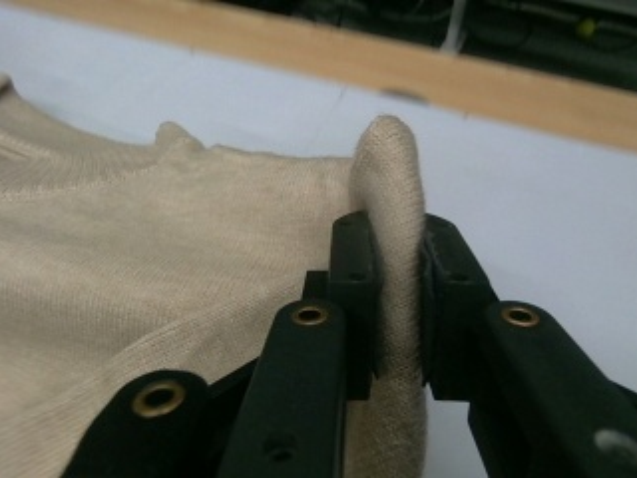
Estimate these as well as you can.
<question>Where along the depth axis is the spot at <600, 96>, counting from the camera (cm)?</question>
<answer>Roughly 29.9 centimetres.</answer>
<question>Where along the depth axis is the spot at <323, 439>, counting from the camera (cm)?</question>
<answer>Roughly 4.8 centimetres.</answer>
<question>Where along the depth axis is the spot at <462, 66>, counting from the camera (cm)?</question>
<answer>Roughly 32.7 centimetres.</answer>
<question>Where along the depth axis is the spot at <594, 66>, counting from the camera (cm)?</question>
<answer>Roughly 144.1 centimetres.</answer>
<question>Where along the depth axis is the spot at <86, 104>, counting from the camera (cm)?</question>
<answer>Roughly 28.6 centimetres.</answer>
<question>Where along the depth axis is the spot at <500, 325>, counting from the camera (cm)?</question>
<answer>Roughly 6.7 centimetres.</answer>
